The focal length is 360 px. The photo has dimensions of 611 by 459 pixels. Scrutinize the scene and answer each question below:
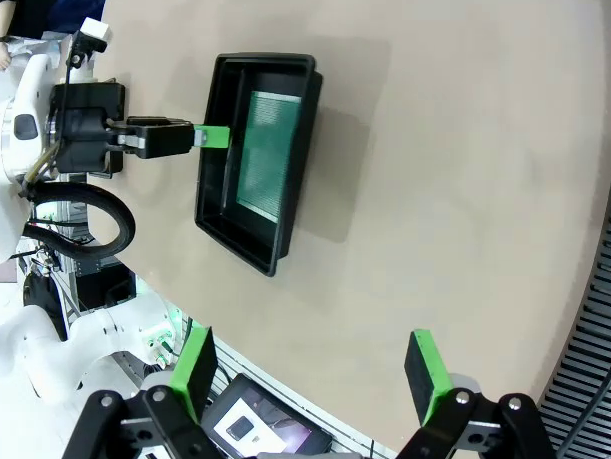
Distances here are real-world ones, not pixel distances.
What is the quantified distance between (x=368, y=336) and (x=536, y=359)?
16.2cm

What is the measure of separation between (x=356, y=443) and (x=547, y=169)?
53.4 centimetres

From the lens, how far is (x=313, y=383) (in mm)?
390

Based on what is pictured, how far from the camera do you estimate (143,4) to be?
516 mm

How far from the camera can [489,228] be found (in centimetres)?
25.2

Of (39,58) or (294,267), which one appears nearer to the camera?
(39,58)

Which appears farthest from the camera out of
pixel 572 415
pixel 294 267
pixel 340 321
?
pixel 294 267

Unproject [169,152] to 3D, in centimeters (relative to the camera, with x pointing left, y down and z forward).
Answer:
(12.0, -6.9, 29.7)

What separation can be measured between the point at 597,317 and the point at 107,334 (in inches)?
34.33

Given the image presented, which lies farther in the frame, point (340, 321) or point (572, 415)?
point (340, 321)

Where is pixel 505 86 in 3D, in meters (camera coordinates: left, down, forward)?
(-0.150, -0.108, 0.225)

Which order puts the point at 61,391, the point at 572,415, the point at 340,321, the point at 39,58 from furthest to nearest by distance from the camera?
the point at 61,391 > the point at 340,321 > the point at 39,58 > the point at 572,415

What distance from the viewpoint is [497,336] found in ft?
0.842

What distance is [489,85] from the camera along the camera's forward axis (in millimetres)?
233

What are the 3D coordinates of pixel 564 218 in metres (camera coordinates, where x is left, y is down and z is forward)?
(-0.189, -0.009, 0.213)

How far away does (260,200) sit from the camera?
0.366m

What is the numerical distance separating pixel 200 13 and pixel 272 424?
0.700m

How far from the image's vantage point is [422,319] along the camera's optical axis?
0.298 meters

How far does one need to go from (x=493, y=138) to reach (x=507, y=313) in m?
0.138

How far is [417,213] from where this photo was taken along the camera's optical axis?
28.8cm

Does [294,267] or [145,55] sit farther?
[145,55]

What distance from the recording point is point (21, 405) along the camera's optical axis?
164.2 centimetres

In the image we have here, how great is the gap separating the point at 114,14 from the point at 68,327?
1.654 m
